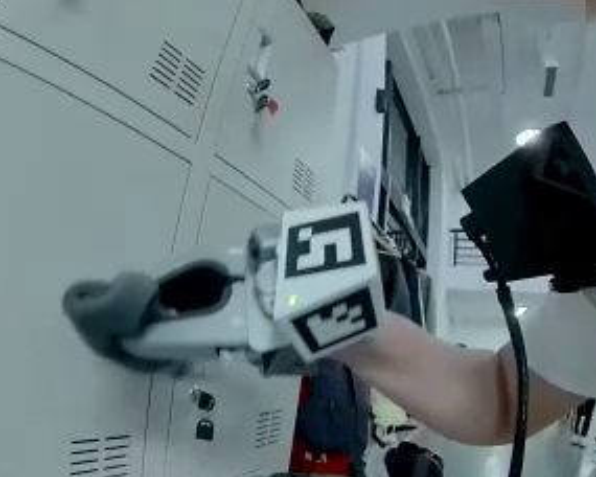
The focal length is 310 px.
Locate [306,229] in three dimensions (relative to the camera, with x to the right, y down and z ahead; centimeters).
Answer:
(0.6, -0.7, 22.1)

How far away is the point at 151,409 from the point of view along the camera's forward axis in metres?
0.287

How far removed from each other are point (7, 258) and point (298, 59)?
1.901 ft

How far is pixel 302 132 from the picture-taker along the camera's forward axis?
1.956 feet

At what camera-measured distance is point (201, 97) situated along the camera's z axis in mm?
397

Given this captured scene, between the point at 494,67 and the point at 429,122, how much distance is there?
1074 millimetres

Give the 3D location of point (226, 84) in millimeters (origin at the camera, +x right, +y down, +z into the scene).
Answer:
(-96, -217, 438)

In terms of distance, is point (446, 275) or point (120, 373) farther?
point (446, 275)

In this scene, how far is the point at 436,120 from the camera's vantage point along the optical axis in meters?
4.274

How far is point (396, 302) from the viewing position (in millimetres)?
1280

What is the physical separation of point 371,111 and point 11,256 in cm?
224.1

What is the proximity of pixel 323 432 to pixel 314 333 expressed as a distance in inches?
31.13

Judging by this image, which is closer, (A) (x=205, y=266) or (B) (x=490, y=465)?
(A) (x=205, y=266)

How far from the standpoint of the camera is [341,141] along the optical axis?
176.6 centimetres

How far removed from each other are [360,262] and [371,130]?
2.131m

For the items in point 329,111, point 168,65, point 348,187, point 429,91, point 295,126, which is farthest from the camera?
point 429,91

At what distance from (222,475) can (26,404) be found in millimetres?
289

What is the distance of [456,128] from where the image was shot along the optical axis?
445.1cm

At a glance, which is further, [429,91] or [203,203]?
[429,91]

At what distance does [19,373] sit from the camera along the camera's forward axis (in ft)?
0.627

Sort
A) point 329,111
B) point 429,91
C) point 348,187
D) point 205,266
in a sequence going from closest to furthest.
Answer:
1. point 205,266
2. point 329,111
3. point 348,187
4. point 429,91

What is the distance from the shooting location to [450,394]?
26.0cm

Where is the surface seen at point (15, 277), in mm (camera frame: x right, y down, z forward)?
(-227, 18, 205)
